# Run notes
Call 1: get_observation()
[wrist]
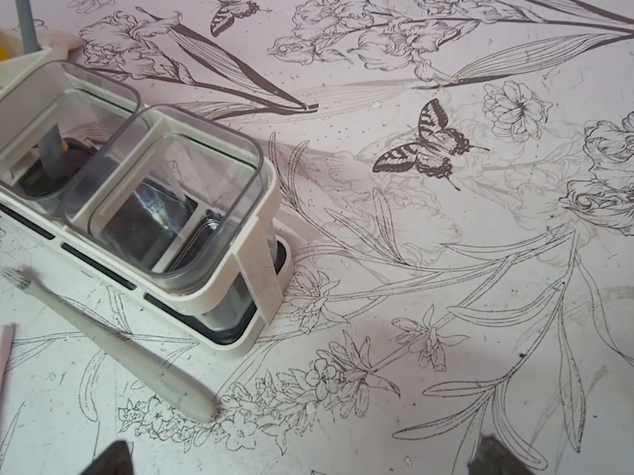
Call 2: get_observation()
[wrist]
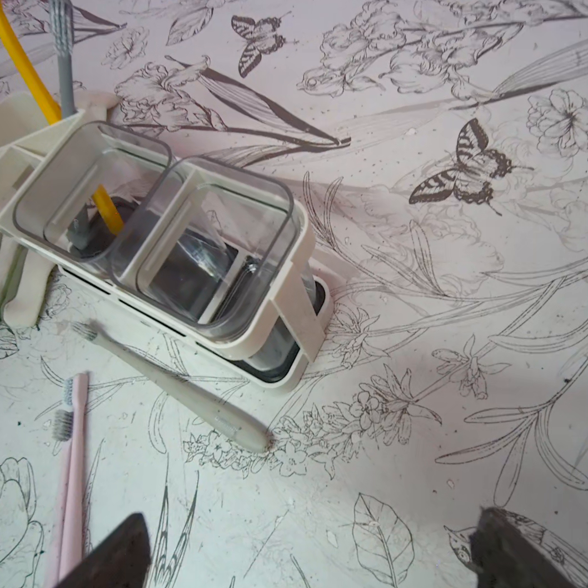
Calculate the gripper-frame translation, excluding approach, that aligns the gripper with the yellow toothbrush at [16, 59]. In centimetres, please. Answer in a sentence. To line the gripper up with the yellow toothbrush at [16, 59], it should move 16.0 centimetres left and 11.6 centimetres up.
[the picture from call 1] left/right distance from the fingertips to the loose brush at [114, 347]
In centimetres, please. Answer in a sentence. The lateral move that lines the hand up with the loose brush at [114, 347] is 12.2 centimetres left.
